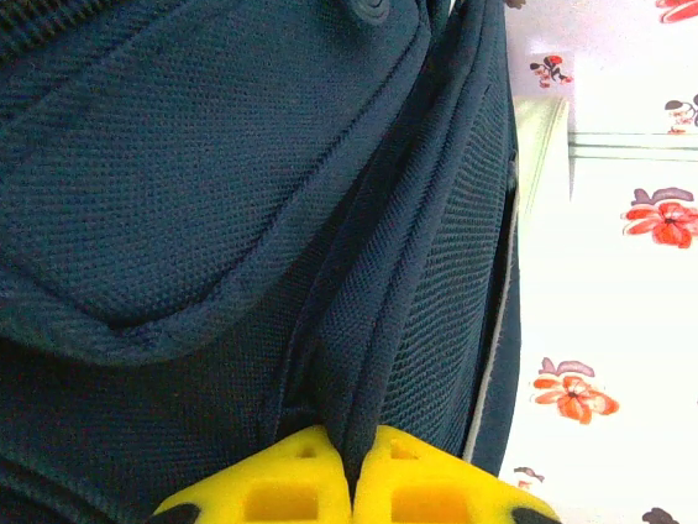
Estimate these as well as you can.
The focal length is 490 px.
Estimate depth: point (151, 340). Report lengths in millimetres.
65 mm
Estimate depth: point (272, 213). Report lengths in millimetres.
81 mm
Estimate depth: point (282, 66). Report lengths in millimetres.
84 mm
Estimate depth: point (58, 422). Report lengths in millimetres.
68 mm
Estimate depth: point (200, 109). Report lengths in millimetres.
73 mm
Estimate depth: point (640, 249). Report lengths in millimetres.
682 mm
